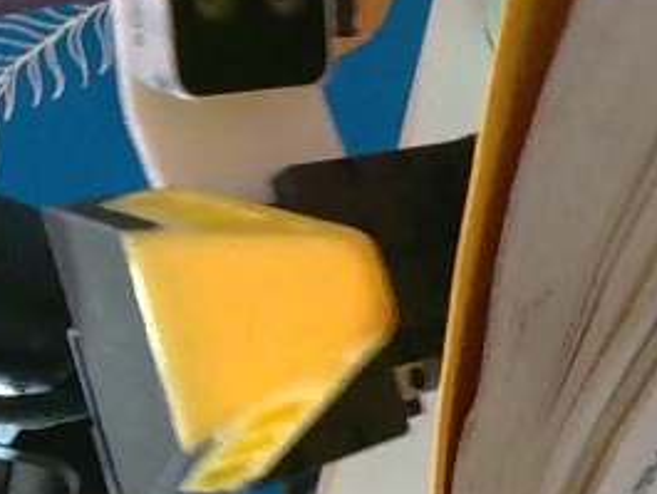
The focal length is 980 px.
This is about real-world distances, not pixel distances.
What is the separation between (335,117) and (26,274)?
1.624ft

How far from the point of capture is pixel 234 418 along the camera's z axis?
146mm

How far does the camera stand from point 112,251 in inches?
6.04

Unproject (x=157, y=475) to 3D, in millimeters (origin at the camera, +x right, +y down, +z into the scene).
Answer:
(-27, 36, 157)

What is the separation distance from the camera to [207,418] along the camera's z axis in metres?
0.145

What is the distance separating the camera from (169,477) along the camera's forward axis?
0.505 ft

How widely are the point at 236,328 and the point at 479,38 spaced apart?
0.635m

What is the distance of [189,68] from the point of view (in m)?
0.221

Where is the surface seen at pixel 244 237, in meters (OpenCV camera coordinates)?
(-0.012, -0.001, 0.149)

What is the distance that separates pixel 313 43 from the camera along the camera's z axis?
9.34 inches

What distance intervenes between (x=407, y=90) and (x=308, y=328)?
61.9 centimetres

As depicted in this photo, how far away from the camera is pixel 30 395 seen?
28.1cm

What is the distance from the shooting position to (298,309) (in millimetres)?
146

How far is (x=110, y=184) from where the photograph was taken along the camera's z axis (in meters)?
0.731

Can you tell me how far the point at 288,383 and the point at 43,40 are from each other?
60.0cm

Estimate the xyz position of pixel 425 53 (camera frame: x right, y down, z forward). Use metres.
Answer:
(0.074, -0.145, 0.742)
